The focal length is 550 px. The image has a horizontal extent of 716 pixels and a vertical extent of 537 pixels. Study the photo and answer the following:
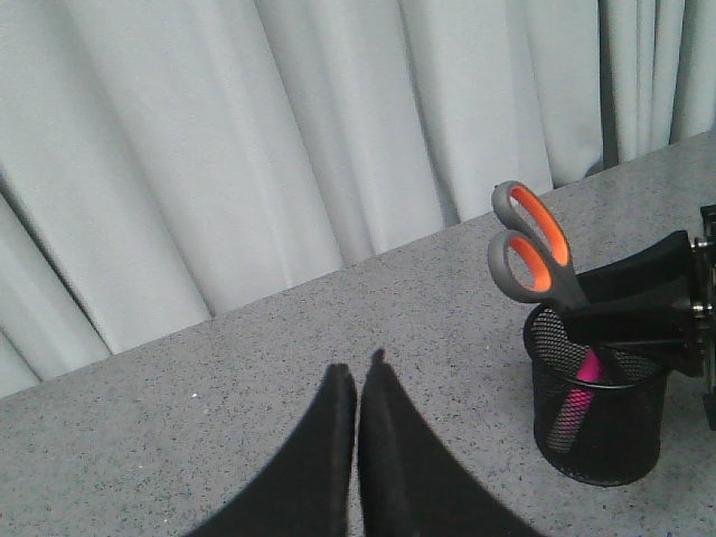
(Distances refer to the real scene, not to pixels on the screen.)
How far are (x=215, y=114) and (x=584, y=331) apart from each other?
37.7 centimetres

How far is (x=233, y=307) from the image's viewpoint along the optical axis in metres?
0.631

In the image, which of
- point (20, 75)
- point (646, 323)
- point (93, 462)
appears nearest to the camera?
point (646, 323)

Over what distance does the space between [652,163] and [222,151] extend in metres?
0.527

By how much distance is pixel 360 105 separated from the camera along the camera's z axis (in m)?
0.547

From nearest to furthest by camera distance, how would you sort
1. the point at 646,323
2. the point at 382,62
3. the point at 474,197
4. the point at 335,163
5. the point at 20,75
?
the point at 646,323 < the point at 20,75 < the point at 382,62 < the point at 335,163 < the point at 474,197

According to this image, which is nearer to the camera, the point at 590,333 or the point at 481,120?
the point at 590,333

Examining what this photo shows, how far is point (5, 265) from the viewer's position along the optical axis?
494mm

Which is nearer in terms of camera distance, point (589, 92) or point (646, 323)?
point (646, 323)

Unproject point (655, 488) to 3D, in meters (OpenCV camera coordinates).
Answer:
(0.188, 0.154, 0.354)

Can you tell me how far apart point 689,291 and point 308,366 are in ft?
1.066

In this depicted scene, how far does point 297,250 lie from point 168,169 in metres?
0.154

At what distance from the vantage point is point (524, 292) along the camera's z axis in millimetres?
299

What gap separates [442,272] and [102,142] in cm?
35.3

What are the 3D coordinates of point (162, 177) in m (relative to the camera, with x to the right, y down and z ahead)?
(-0.194, -0.068, 0.548)

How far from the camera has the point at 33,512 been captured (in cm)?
43.1

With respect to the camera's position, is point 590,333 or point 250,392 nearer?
point 590,333

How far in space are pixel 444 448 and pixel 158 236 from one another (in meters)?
0.511

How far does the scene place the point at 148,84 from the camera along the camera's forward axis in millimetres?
507

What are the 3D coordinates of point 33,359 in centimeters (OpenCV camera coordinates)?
(-32.6, 11.3, 55.8)

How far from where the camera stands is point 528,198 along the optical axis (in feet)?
1.094

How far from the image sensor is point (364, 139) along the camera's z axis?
1.854ft

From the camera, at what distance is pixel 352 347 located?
1.716 feet
